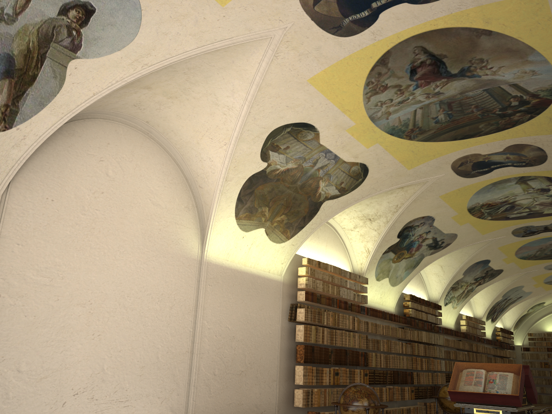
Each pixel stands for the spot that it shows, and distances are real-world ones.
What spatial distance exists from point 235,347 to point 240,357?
11.8 inches

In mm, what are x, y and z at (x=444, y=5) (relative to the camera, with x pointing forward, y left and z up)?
(7786, -2753, 3436)

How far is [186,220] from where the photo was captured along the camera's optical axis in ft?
36.6

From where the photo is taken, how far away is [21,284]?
312 inches

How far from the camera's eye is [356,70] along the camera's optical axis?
948cm

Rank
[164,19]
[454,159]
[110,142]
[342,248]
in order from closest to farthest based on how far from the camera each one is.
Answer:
[164,19], [110,142], [454,159], [342,248]

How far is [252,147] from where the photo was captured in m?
10.7

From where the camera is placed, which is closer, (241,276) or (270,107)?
(270,107)

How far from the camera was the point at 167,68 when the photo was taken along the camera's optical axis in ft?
27.9

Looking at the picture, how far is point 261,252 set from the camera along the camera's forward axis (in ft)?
42.2

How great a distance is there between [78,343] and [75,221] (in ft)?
7.26

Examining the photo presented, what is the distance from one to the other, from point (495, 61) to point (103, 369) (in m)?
9.37

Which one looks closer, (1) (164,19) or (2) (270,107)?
(1) (164,19)

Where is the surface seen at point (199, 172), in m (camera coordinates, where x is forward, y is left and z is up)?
(11.13, 1.78, 1.02)

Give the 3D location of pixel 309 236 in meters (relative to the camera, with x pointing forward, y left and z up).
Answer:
(14.03, -0.97, -0.58)

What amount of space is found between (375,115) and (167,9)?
17.6ft

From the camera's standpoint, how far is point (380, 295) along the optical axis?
61.0 ft

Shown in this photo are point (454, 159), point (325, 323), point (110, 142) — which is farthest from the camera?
point (325, 323)

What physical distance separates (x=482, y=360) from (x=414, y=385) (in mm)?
8862

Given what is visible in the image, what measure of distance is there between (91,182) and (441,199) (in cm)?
1106

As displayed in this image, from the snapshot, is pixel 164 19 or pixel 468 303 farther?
pixel 468 303

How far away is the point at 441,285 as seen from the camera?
22955 mm

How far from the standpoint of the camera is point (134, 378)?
941 cm
